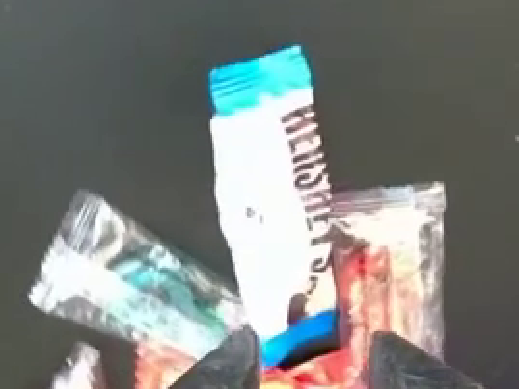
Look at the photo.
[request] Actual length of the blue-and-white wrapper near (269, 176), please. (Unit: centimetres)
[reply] 8.1cm
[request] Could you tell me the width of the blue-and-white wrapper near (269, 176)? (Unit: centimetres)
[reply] 3.4cm
